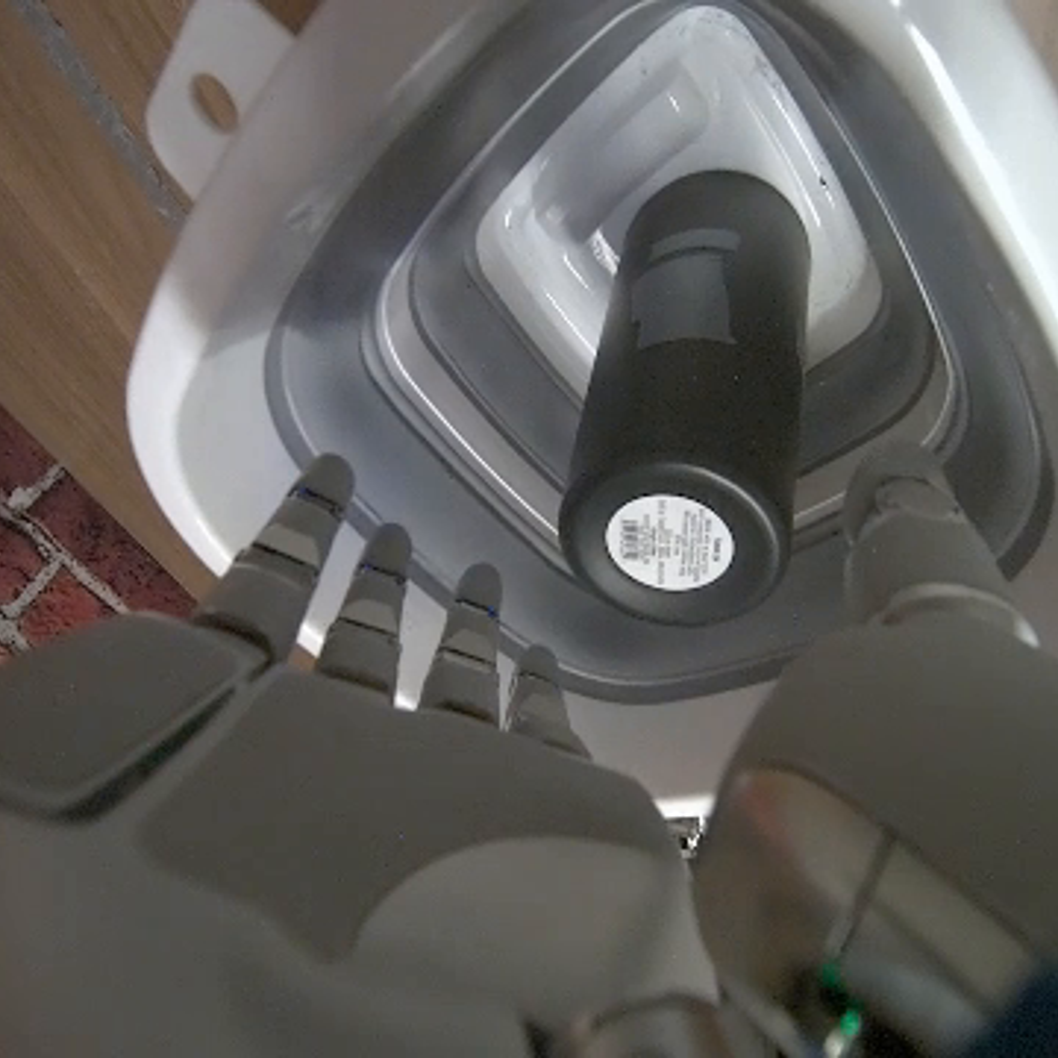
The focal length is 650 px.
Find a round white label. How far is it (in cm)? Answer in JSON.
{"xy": [668, 533], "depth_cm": 19.1}
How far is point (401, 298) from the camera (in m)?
0.258
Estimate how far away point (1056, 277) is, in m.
0.101
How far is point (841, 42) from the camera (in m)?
0.093
